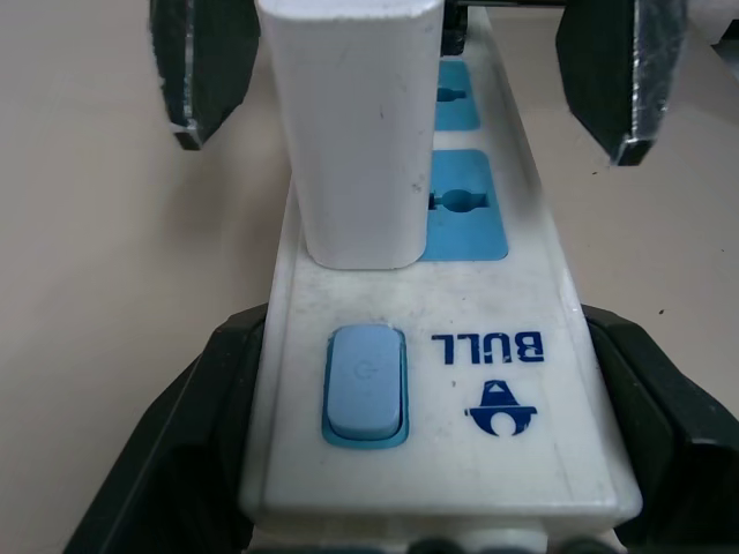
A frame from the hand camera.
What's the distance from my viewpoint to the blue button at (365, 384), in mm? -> 69 millimetres
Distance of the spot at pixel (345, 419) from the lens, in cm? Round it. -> 7 centimetres
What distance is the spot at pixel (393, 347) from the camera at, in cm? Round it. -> 7 centimetres
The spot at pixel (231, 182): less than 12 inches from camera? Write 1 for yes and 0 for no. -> 1
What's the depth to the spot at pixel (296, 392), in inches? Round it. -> 3 inches
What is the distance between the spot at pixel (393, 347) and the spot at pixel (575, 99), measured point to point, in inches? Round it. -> 3 inches
